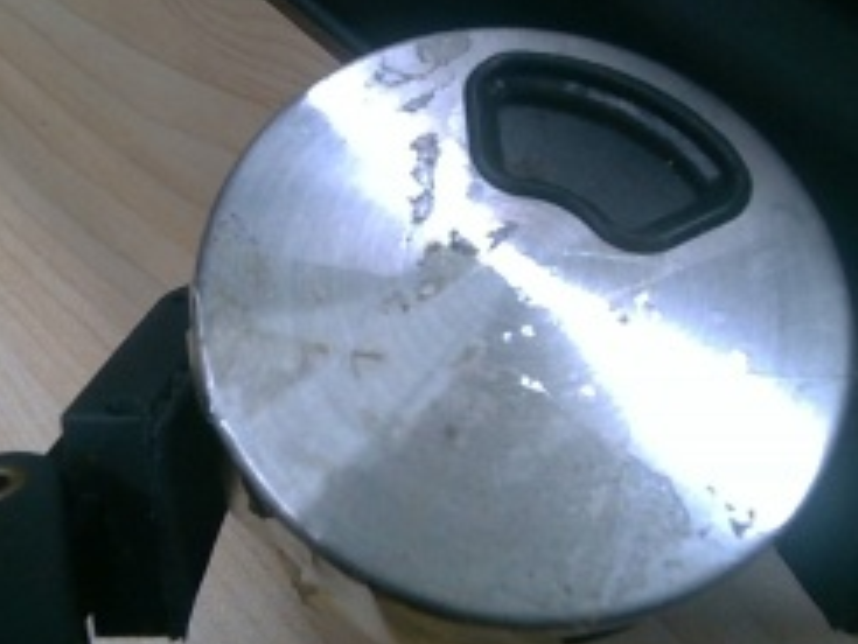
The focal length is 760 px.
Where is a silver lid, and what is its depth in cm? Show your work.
Pixel: (523, 404)
Edges: (228, 181), (814, 474)
Size in pixels = √((814 - 228)² + (474 - 181)²) = 655 px
Actual size ≈ 6.1 cm
Depth = focal length · actual size / size in pixels = 760 · 6.1 / 655 = 7.1 cm
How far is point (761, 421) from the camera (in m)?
0.068
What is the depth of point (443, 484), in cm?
6.5
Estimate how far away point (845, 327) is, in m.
0.073
